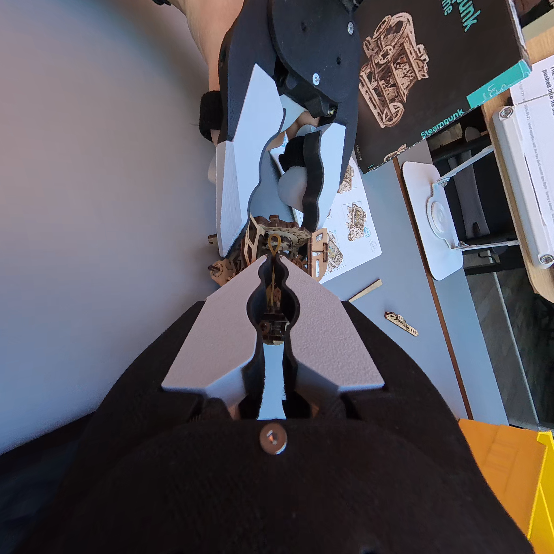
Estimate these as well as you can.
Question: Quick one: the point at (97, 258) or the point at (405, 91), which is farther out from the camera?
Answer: point at (405, 91)

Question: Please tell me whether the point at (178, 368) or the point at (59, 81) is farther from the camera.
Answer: point at (59, 81)

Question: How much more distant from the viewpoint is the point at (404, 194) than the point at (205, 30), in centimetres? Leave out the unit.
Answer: 26

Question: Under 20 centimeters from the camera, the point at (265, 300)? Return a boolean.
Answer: true

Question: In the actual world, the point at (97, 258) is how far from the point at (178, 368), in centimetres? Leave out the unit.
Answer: 13

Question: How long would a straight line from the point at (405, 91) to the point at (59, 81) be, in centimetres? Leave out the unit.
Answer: 33

